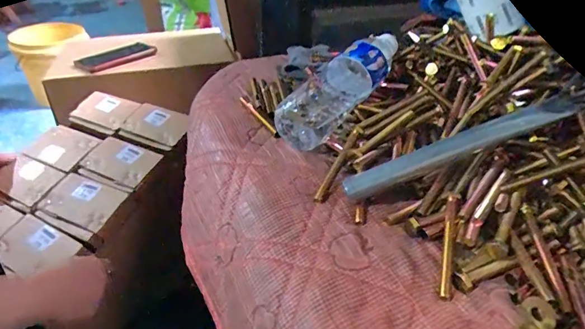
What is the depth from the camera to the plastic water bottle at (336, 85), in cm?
49.6
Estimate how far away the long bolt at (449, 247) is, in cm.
34.1
